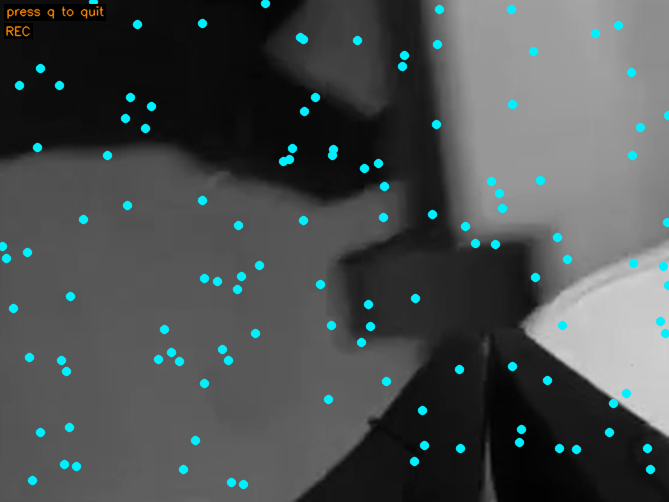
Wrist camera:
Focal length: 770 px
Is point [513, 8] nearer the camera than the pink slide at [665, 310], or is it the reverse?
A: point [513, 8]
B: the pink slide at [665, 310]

B

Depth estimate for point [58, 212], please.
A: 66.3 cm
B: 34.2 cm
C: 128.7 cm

C

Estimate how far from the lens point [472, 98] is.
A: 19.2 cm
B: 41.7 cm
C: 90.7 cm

A

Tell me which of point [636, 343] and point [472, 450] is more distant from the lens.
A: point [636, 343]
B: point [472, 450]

A

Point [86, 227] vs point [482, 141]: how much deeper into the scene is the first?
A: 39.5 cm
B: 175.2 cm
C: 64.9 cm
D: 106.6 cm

D

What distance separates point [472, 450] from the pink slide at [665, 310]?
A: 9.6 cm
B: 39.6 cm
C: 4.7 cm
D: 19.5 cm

A

